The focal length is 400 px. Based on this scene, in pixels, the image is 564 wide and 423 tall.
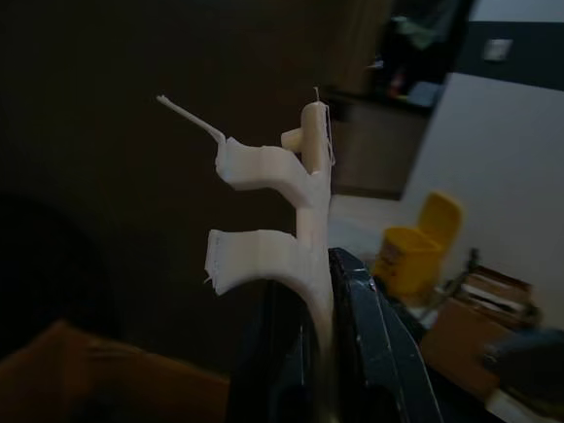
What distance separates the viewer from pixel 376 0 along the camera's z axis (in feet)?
1.75

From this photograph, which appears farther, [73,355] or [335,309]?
[73,355]

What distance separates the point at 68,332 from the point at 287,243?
0.47 meters

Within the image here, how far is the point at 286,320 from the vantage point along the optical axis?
73 mm

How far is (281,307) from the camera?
0.247ft

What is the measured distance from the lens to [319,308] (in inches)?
3.01

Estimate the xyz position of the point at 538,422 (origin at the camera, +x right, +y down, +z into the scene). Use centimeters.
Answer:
(65.8, 54.2, 100.8)

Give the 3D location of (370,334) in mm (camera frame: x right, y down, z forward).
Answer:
(16, 22, 70)

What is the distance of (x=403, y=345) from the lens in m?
0.07

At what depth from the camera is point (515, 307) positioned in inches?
44.81

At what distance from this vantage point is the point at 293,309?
7.5 cm

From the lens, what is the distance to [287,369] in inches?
2.58

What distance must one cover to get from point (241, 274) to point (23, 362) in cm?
43.5

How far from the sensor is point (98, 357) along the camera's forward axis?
1.516 ft

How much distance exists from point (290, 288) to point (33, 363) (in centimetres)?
44.4

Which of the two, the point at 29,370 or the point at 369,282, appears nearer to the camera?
the point at 369,282

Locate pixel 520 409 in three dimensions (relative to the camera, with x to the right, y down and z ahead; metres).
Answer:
(0.645, 0.536, 1.060)

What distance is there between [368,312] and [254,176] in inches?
1.55

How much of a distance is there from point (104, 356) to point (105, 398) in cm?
4.6

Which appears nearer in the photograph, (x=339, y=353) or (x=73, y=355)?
(x=339, y=353)
